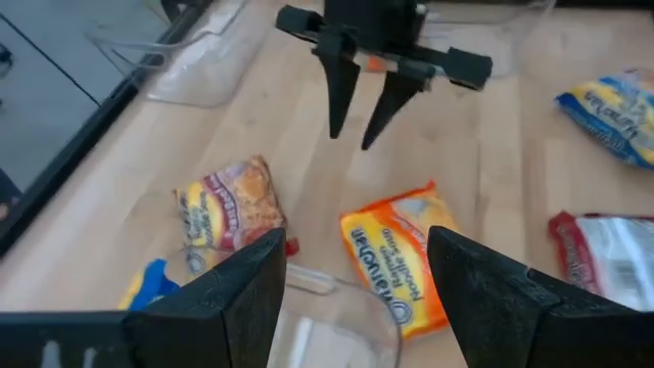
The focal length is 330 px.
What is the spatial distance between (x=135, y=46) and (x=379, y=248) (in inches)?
14.49

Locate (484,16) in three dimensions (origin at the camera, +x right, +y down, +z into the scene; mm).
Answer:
(245, -269, 518)

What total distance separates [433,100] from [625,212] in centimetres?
23.4

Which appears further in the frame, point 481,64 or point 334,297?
point 334,297

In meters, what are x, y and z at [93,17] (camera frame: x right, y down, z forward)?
(-1.734, -1.244, 2.404)

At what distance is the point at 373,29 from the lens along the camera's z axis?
24.7 cm

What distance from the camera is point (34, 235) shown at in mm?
374

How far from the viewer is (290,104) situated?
452 mm

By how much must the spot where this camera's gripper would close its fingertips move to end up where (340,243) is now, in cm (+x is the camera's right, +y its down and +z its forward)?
(0.1, 3.8, 22.5)

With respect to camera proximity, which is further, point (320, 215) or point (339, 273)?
point (320, 215)

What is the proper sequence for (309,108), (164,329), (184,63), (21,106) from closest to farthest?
(164,329)
(309,108)
(184,63)
(21,106)

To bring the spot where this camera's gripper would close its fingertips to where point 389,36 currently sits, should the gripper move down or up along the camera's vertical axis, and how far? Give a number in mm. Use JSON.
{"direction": "up", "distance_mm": 134}

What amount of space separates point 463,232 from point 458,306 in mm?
261

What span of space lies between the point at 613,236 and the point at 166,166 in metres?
0.472

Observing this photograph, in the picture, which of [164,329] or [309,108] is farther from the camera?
[309,108]

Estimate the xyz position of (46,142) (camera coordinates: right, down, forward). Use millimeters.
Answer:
(-1492, -236, 1725)

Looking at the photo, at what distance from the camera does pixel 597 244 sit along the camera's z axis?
0.276 m

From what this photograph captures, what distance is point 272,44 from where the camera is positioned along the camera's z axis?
1.747 ft

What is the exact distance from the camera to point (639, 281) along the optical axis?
0.254 metres

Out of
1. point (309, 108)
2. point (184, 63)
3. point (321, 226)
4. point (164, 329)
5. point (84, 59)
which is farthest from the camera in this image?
point (84, 59)

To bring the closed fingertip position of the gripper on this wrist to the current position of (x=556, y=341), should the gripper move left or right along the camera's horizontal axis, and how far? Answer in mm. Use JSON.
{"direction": "right", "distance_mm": 28}

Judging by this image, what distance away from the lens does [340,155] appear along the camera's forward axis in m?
0.396

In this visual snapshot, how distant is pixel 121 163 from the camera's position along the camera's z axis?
42.3 cm

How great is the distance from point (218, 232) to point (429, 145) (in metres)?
0.254

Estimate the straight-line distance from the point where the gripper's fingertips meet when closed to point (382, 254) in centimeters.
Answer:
18.8

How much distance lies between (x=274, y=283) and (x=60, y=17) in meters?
3.350

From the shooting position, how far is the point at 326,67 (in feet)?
0.908
